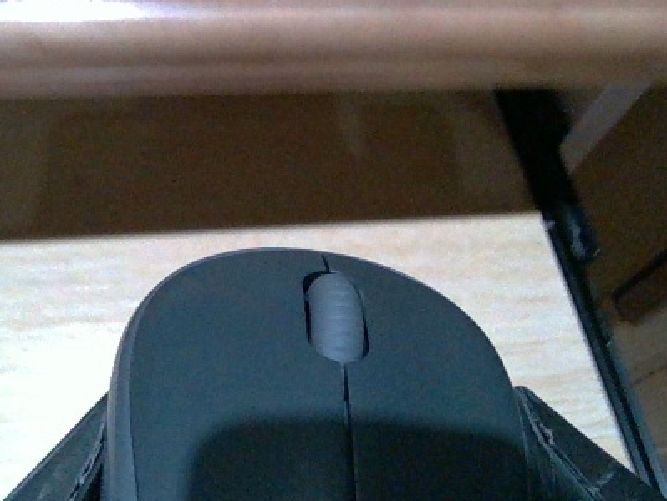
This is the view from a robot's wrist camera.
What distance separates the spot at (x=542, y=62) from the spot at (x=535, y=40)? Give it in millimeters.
6 mm

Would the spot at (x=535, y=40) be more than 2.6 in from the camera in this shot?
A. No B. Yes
B

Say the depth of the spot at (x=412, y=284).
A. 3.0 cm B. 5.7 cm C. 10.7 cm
C

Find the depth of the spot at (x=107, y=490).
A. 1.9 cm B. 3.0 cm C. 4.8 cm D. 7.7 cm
D

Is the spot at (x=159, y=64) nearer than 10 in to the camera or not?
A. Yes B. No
A

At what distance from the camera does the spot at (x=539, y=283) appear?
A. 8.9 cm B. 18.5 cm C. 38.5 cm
B

